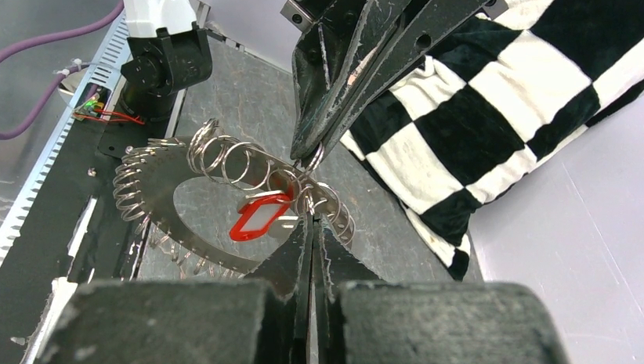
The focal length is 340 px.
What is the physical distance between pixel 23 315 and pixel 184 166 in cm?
28.2

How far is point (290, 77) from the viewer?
0.724 meters

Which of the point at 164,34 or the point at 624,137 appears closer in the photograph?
the point at 164,34

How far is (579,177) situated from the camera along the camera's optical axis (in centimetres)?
70.1

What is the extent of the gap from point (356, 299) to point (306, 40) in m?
0.182

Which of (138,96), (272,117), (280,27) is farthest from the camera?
(280,27)

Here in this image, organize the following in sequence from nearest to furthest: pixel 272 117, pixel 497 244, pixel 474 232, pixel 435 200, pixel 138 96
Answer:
pixel 138 96, pixel 272 117, pixel 435 200, pixel 497 244, pixel 474 232

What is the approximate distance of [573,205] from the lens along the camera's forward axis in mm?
696

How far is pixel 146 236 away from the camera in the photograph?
1.318 feet

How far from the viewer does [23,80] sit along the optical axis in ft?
1.321

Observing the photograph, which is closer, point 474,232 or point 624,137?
point 624,137

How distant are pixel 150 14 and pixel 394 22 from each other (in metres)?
0.303

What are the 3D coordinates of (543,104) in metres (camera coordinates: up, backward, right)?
(0.137, -0.597, 0.389)

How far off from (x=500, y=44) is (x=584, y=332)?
0.544 m

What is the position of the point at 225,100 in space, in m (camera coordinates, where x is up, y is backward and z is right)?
(0.141, -0.583, -0.168)

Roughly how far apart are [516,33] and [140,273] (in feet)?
2.242

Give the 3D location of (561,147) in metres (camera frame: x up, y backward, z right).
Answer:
(0.075, -0.736, 0.519)

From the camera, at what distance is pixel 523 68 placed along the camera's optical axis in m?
0.584

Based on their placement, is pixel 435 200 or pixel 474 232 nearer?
pixel 435 200

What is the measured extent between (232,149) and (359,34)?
7.8 centimetres

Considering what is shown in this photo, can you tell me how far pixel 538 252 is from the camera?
0.721 m

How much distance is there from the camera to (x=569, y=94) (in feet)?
1.949

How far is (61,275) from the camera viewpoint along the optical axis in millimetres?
335
